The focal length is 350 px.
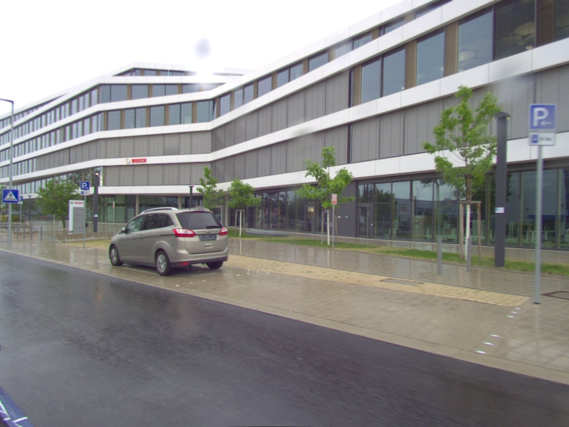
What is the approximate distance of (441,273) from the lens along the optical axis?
8.96 metres

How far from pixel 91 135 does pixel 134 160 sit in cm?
1037

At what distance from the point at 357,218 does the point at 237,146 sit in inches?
772

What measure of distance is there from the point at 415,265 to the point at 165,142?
46822 mm

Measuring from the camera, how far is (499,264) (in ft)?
35.6

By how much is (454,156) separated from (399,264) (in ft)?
41.2

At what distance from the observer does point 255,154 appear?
3912cm

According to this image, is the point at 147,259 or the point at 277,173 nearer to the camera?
the point at 147,259

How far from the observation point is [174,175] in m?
50.4

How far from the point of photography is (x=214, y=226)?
354 inches

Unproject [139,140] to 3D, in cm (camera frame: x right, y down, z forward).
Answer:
(-2173, -1068, 5243)

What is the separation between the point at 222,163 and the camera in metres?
45.6

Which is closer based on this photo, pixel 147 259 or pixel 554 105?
pixel 554 105

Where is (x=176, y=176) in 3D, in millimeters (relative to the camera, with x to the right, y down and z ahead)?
(-15421, -5092, 50259)

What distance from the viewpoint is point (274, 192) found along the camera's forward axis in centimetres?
3779

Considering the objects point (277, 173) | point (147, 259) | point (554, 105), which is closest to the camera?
point (554, 105)

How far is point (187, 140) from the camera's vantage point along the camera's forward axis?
49751 millimetres

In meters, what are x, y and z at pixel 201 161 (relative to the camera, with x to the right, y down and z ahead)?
(-11.47, -6.93, 48.57)

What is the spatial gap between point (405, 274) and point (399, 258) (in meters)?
3.61

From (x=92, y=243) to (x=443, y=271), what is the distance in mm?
18012

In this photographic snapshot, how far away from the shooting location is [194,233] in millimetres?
8567

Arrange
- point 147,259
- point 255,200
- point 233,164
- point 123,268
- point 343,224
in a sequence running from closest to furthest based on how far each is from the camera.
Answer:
1. point 147,259
2. point 123,268
3. point 255,200
4. point 343,224
5. point 233,164

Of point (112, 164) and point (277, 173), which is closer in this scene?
point (277, 173)
